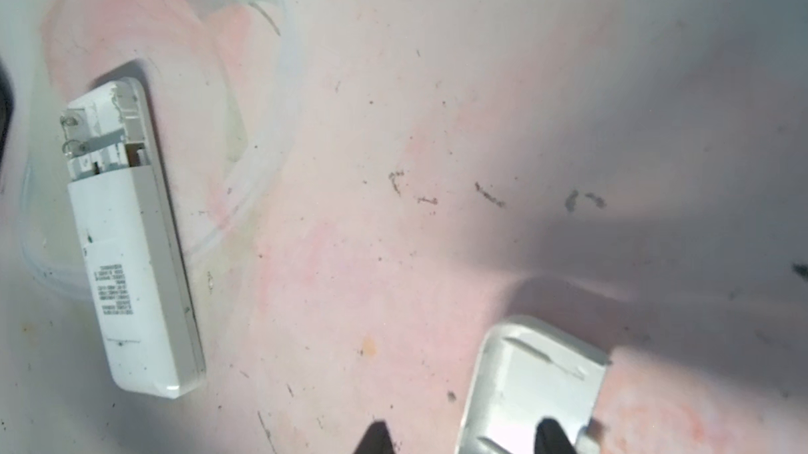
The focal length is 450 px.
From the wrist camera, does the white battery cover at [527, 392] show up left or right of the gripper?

The answer is right.

